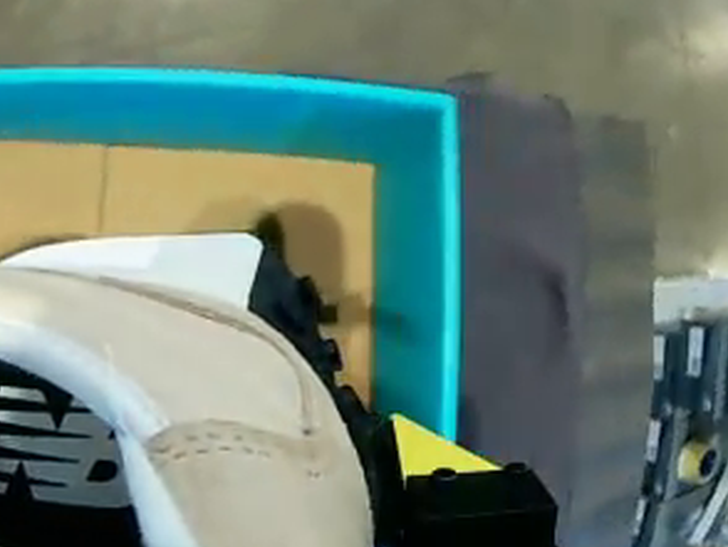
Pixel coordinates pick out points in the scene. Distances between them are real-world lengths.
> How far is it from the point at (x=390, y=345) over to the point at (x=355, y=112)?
0.167 m
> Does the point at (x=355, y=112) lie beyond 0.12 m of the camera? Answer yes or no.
Yes
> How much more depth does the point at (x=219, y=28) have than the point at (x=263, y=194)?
0.739 m
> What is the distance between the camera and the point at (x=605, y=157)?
0.489 m
